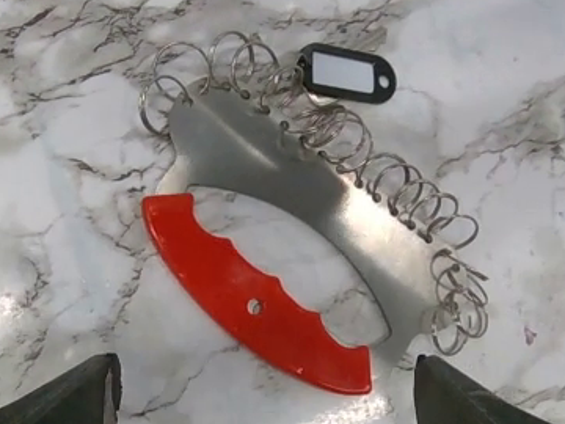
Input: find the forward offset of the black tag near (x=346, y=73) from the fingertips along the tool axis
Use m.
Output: 0.167 m.
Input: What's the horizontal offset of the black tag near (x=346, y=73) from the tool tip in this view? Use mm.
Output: Right by 31 mm.
